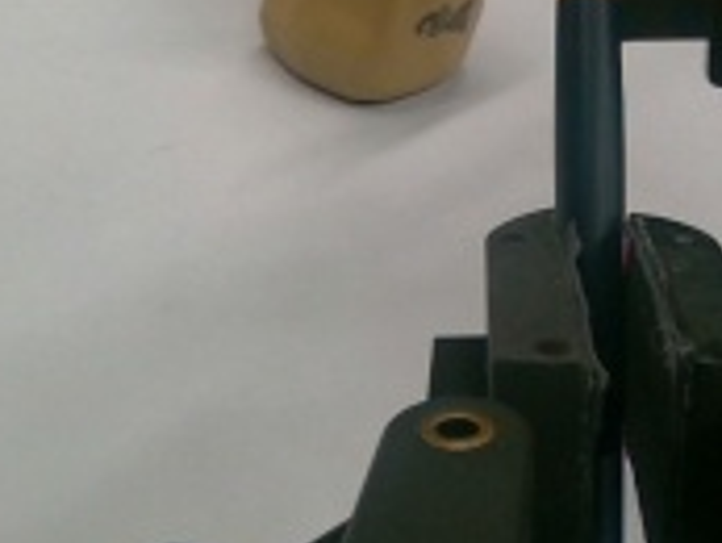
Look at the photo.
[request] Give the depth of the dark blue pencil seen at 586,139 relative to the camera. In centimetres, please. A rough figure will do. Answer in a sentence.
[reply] The estimated depth of the dark blue pencil seen at 586,139 from the camera is 9 centimetres.
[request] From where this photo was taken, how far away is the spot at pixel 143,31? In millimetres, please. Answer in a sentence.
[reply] The distance between the lens and the spot at pixel 143,31 is 349 millimetres.
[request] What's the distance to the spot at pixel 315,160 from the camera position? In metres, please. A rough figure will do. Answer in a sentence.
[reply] The depth of the spot at pixel 315,160 is 0.31 metres.
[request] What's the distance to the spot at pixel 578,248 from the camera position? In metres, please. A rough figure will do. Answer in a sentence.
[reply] In camera coordinates, the spot at pixel 578,248 has a depth of 0.09 metres.
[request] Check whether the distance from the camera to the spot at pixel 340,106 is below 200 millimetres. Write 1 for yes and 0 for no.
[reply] 0
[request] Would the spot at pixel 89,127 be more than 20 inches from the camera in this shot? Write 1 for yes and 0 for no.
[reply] 0
